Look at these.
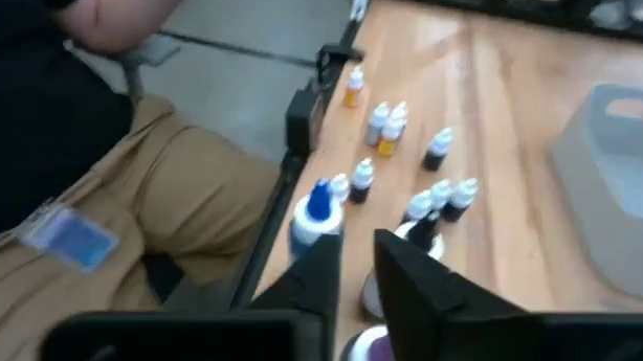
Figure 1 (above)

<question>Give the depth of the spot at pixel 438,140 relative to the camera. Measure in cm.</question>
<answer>Approximately 32.6 cm</answer>
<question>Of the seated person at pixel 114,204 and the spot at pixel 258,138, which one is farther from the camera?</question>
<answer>The spot at pixel 258,138</answer>
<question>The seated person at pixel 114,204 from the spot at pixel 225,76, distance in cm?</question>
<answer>Approximately 147.3 cm</answer>
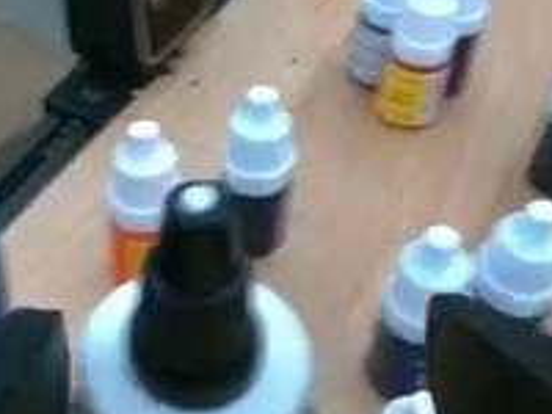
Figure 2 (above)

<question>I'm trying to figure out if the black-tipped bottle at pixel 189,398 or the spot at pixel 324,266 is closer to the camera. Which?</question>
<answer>The black-tipped bottle at pixel 189,398</answer>
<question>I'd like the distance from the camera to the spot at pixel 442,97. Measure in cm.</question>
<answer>Approximately 29.1 cm</answer>
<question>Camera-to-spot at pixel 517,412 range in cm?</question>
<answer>Approximately 8.9 cm</answer>
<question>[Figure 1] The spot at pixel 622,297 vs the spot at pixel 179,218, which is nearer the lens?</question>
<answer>The spot at pixel 622,297</answer>
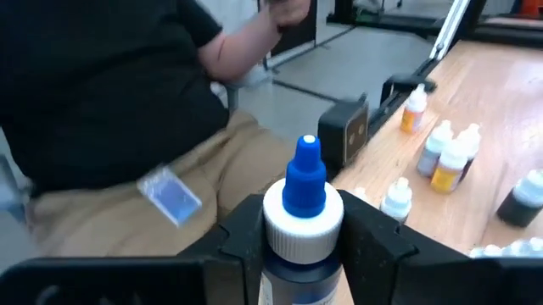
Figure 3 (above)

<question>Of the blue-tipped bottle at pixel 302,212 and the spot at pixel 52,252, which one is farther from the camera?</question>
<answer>The spot at pixel 52,252</answer>
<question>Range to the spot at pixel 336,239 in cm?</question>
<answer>Approximately 8.9 cm</answer>
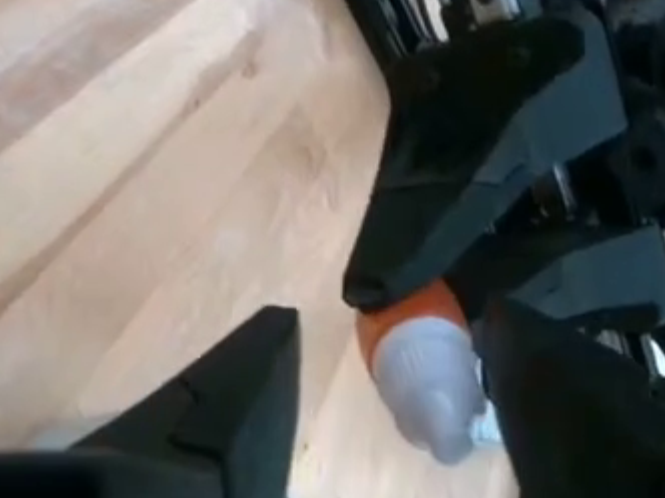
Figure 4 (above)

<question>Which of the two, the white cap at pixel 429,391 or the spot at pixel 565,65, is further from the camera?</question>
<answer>The spot at pixel 565,65</answer>
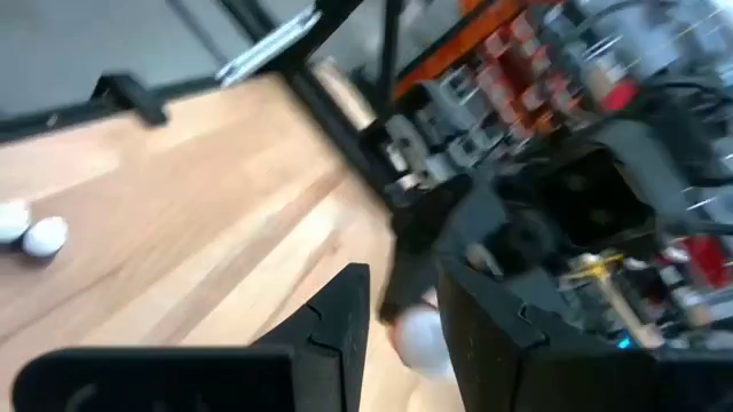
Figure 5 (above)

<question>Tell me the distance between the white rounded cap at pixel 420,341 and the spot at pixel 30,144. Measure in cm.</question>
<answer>Approximately 31.4 cm</answer>
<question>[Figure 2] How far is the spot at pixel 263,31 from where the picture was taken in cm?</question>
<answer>Approximately 31.0 cm</answer>
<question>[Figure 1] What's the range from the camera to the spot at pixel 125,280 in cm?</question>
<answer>Approximately 47.2 cm</answer>
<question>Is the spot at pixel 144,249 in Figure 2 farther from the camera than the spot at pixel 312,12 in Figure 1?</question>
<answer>No</answer>
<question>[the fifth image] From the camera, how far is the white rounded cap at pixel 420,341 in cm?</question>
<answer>Approximately 11.4 cm</answer>
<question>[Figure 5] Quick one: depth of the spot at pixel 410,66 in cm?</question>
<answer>Approximately 231.5 cm</answer>
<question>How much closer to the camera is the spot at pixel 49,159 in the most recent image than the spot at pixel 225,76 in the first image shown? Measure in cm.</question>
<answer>157.3 cm</answer>
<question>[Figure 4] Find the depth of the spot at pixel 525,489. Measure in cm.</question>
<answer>Approximately 9.2 cm</answer>
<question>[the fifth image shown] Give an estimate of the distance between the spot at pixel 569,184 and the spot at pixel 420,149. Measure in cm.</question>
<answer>Approximately 7.4 cm</answer>
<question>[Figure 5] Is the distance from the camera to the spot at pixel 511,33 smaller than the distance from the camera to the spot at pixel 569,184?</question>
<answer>No</answer>
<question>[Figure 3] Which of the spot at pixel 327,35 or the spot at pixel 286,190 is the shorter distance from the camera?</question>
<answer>The spot at pixel 286,190</answer>
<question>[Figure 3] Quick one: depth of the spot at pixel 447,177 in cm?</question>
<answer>Approximately 21.5 cm</answer>
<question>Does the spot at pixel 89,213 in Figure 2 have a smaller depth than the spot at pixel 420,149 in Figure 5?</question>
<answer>No</answer>
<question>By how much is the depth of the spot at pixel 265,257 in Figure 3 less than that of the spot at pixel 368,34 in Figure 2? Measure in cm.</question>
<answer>18.5 cm</answer>
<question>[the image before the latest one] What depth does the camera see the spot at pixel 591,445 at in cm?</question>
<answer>Approximately 7.3 cm</answer>
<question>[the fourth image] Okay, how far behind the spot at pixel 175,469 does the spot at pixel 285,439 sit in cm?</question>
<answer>Approximately 4.0 cm</answer>
